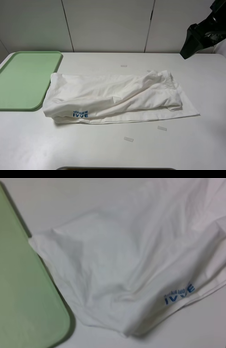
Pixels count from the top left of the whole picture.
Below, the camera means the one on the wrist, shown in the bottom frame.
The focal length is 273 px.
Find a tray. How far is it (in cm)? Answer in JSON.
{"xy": [0, 285], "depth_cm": 48.7}
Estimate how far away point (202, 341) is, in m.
0.42
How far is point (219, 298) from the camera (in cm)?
43.5
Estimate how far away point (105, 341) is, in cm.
43.4
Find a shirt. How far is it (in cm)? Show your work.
Location: (134, 262)
Endpoints: (127, 192), (188, 305)
Size in the image = √((188 - 127)² + (305 - 192)²) = 128 px
Real size ≈ 23.2 cm
Distance = focal length · real size / size in the image = 273 · 23.2 / 128 = 49.5 cm
